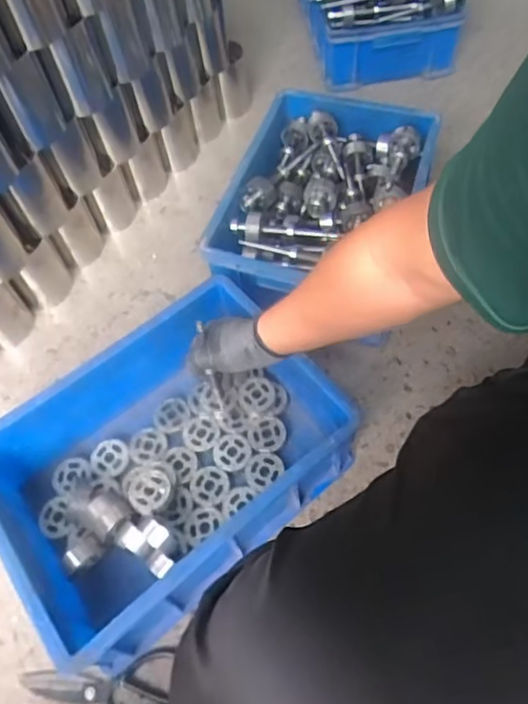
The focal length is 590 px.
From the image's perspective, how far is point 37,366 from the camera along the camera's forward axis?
3.141 feet

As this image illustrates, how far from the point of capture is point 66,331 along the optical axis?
3.226 ft

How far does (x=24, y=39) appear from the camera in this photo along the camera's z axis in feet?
2.361

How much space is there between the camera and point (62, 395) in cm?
77.8

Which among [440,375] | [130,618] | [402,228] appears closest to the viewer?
[402,228]

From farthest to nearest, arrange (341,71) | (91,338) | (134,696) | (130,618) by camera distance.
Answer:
(341,71) → (91,338) → (134,696) → (130,618)

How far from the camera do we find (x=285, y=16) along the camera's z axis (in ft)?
4.387

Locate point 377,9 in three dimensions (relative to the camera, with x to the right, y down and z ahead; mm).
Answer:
(216, -654, 1053)

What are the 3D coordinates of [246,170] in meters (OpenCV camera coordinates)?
(-0.029, -0.296, 0.938)

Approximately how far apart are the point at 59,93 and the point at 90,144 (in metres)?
0.121

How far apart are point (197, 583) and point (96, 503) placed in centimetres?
15.7

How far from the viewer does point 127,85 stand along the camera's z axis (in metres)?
0.905

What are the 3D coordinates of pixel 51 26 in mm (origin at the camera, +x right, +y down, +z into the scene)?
(-275, -420, 730)

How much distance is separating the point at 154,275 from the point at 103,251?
0.350 ft

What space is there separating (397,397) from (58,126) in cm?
62.8

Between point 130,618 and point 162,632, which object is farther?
point 162,632

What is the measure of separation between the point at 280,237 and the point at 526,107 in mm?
625

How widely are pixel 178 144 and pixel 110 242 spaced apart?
228 millimetres

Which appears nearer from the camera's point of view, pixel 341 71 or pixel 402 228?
pixel 402 228

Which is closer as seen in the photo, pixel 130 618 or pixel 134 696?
pixel 130 618

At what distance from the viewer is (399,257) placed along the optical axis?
17.66 inches

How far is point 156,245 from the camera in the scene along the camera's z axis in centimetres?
105.0

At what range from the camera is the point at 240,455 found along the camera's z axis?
831mm
